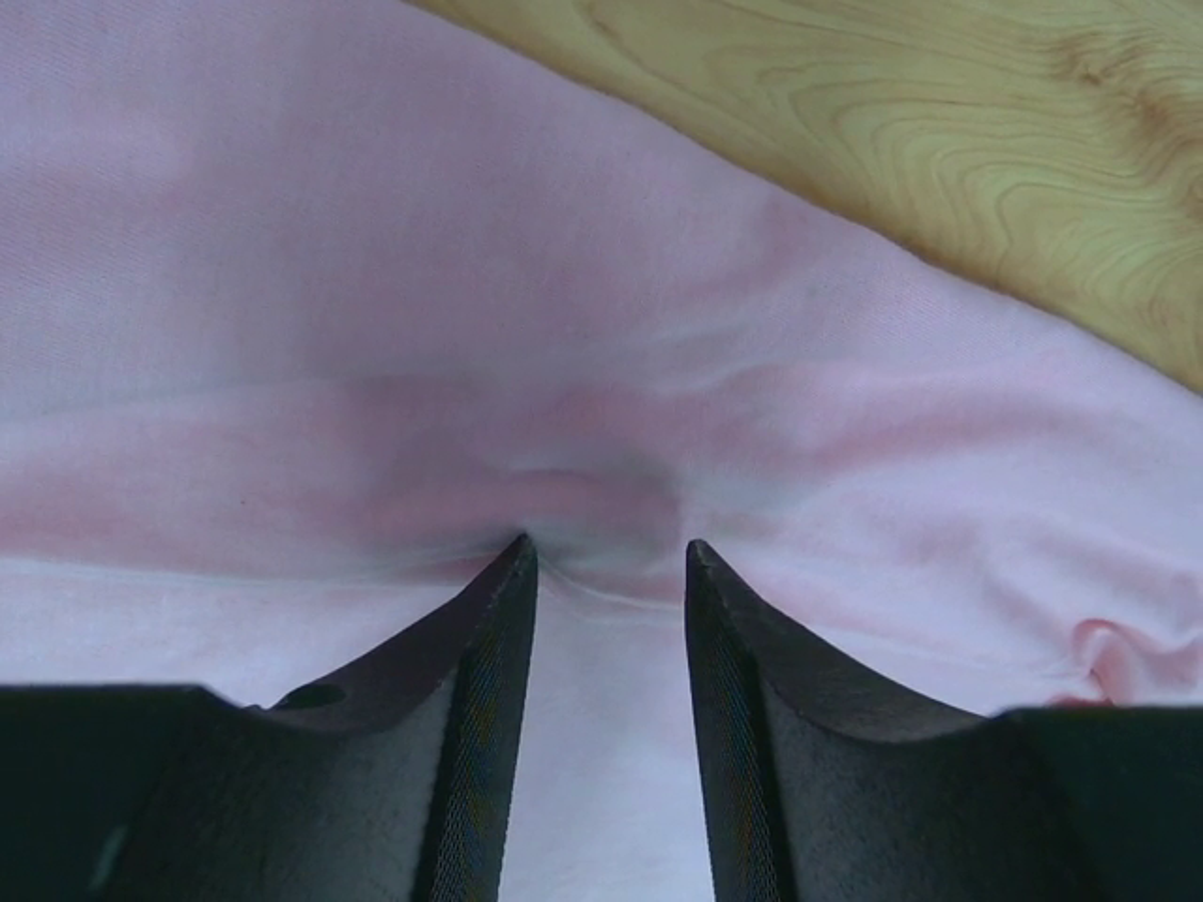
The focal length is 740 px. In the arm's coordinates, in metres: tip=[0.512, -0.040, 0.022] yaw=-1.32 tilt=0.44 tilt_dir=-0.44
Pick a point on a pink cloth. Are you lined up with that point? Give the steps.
Pink cloth: pixel (566, 282)
Going straight down, the gripper lands at: (598, 534)
Gap right in the picture ≈ -0.006 m
Gap up in the picture ≈ 0.055 m
Picture right, in the arm's axes = (cos(yaw), sin(yaw)) = (cos(-1.32), sin(-1.32)) = (0.248, -0.969)
Picture up, in the arm's axes = (-sin(yaw), cos(yaw)) = (0.969, 0.248)
Move = gap right × picture right + gap up × picture up = -0.006 × (0.248, -0.969) + 0.055 × (0.969, 0.248) = (0.052, 0.019) m
Target = tip + move = (0.512, -0.040) + (0.052, 0.019) = (0.564, -0.021) m
Length of the move = √(0.052² + 0.019²) = 0.055 m
Lined up (within 0.02 m)? 0.055 ≥ 0.02, so no
